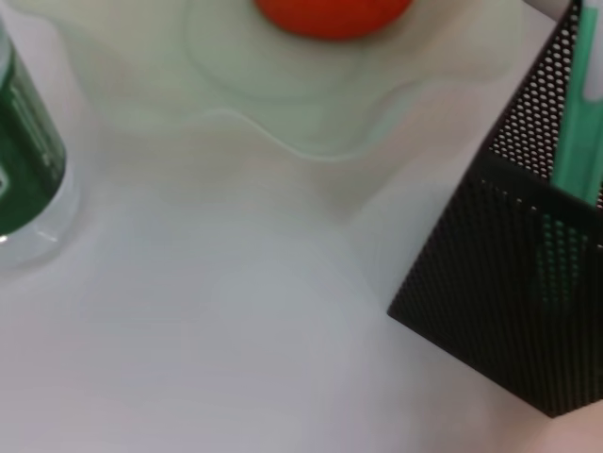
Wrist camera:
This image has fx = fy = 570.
Q1. Need to know the nearer one: the point at [516, 76] or the point at [369, 277].
A1. the point at [369, 277]

Q2. How far from the camera would you say the point at [279, 286] is?
A2. 22.2cm

Q3. Any pen holder in view? True or false?
A3. true

Q4. Give the pixel coordinates of the fruit plate. If something is missing from the image, reply 'not visible'.
A4. [311, 113]

Q5. Give the pixel coordinates of a bottle. If something is missing from the image, reply 'not visible'.
A5. [24, 160]

